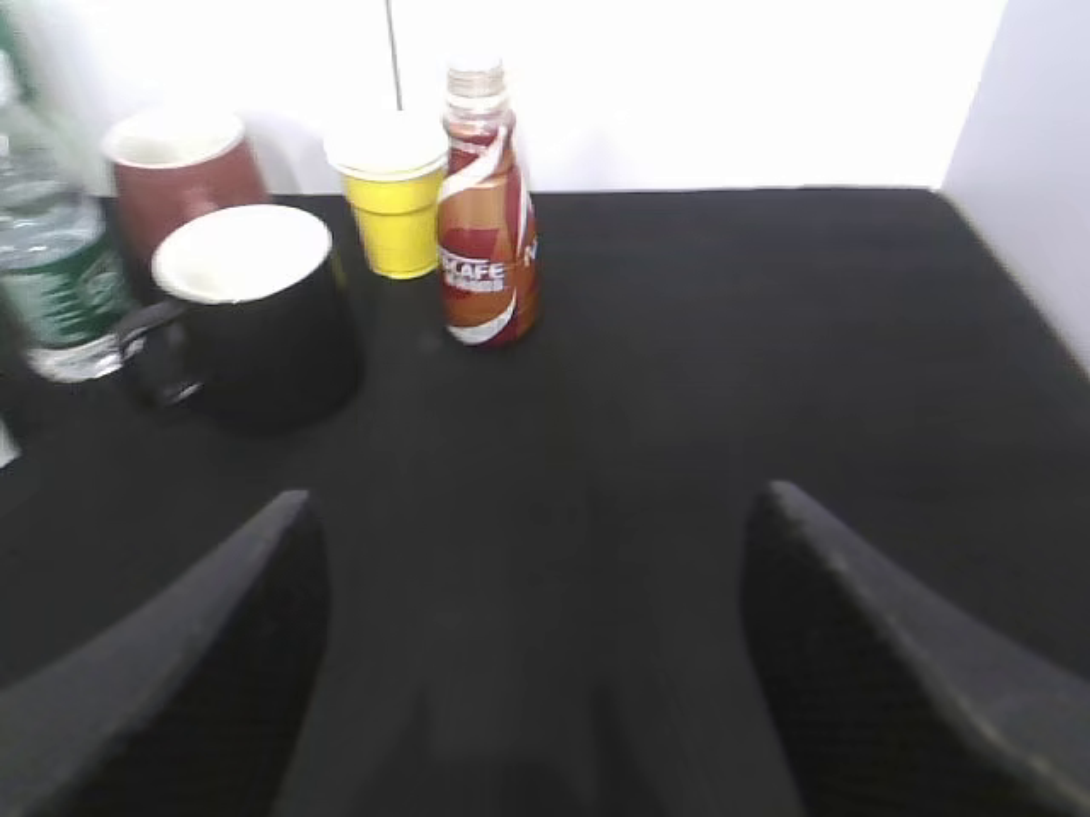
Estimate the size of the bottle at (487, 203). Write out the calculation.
Physical size ~ 13.7 cm
Edges: (487, 60), (487, 344)
Size in pixels = 344 - 60 = 284 px
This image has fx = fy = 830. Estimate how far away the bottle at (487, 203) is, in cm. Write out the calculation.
Depth = focal length * physical size / size in pixels = 830 * 13.7 / 284 = 40.0 cm
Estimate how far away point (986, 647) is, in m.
0.07
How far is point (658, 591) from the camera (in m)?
0.32
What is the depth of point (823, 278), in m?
0.47
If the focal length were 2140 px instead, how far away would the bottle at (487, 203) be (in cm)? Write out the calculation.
Depth = focal length * physical size / size in pixels = 2140 * 13.7 / 284 = 103.2 cm
